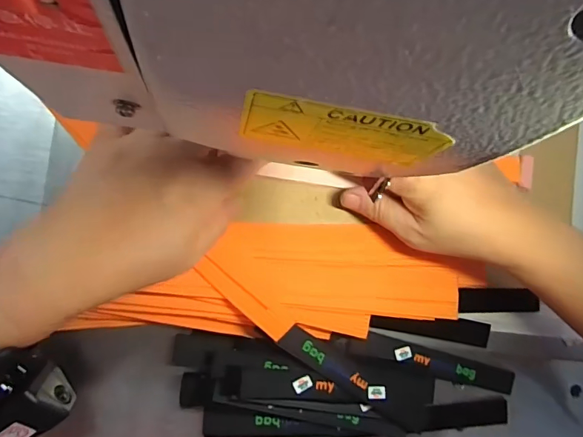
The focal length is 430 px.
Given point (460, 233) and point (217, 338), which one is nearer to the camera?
point (460, 233)

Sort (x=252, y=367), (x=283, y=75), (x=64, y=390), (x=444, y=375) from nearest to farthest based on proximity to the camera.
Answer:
(x=283, y=75) < (x=64, y=390) < (x=252, y=367) < (x=444, y=375)

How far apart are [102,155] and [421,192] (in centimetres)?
19.0

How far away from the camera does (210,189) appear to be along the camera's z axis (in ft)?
0.838

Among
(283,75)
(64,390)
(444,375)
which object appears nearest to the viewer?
(283,75)

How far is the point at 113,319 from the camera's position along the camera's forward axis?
0.284m

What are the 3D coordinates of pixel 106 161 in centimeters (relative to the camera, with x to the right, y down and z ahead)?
(-10.3, -3.2, 24.1)

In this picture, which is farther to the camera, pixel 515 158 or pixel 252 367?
pixel 515 158

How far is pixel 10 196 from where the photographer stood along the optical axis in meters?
0.287

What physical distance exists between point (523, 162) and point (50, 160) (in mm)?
347

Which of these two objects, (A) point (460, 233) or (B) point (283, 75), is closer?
(B) point (283, 75)

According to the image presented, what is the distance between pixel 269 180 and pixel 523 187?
0.202 m

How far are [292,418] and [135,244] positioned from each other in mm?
164

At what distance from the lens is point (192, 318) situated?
11.49 inches

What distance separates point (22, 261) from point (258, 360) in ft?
0.512

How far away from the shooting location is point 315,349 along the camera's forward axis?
0.294 metres

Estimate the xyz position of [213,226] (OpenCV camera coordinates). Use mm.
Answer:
(-47, 5, 263)

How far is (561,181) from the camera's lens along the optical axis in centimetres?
35.1

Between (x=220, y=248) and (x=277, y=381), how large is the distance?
0.319ft

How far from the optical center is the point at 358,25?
0.081m

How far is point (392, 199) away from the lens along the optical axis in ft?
0.954

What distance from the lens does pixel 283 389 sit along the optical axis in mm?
291

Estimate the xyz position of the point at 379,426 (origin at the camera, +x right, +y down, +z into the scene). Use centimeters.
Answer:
(6.2, 14.5, 30.4)
